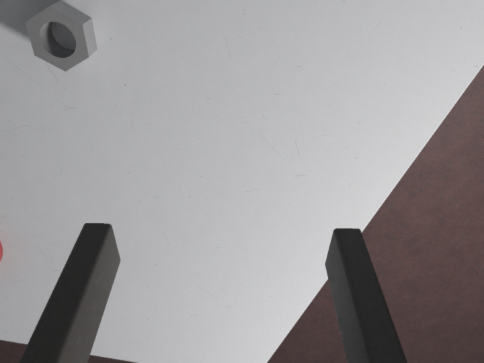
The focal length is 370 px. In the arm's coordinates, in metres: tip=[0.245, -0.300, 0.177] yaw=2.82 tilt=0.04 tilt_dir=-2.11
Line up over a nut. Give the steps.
Nut: pixel (50, 44)
Going straight down, the gripper lands at: (229, 91)
Gap right in the image ~ -0.109 m
Gap up in the image ~ 0.030 m
Image right, in the arm's axes = (cos(yaw), sin(yaw)) = (cos(2.82), sin(2.82)) = (-0.949, 0.316)
Image up, in the arm's axes = (-sin(yaw), cos(yaw)) = (-0.316, -0.949)
Move = gap right * image right + gap up * image up = -0.109 * (-0.949, 0.316) + 0.030 * (-0.316, -0.949) = (0.094, -0.063) m
Goal = tip + move = (0.245, -0.300) + (0.094, -0.063) = (0.339, -0.363) m
Distance to move = sqrt(0.094**2 + (-0.063)**2) = 0.113 m
Lined up to begin with (within 0.02 m)? 0.113 >= 0.02, so no
